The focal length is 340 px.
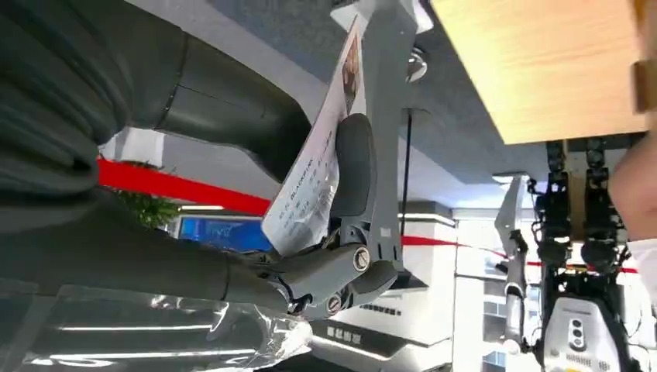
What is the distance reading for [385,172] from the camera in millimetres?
1137

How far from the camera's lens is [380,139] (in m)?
1.12

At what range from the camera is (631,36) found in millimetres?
268

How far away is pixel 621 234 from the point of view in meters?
1.50

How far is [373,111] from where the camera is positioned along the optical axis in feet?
3.63
